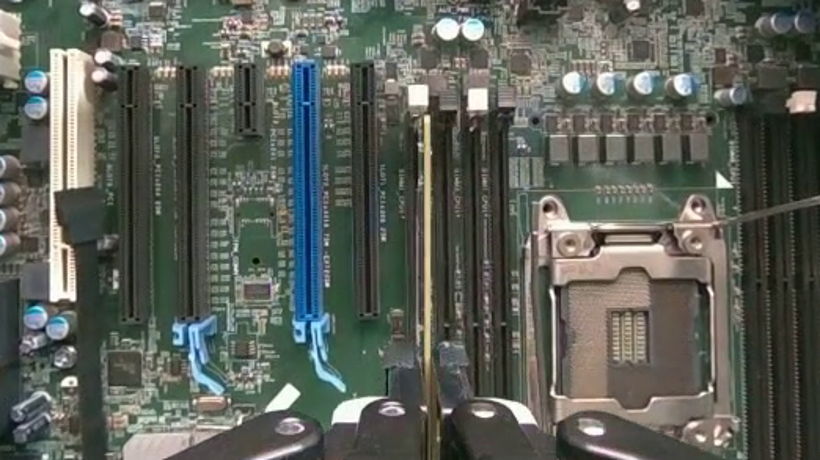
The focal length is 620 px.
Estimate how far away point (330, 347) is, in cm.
22.4
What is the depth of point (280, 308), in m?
0.224
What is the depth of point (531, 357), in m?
0.225
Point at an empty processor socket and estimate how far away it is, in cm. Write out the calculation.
Location: (624, 316)
Edge pixels: (534, 322), (727, 319)
Size in the image = √((727 - 534)² + (322 - 319)²) = 193 px
Real size ≈ 7.3 cm
Distance from the camera = focal length × real size / size in the image = 620 × 7.3 / 193 = 23.5 cm
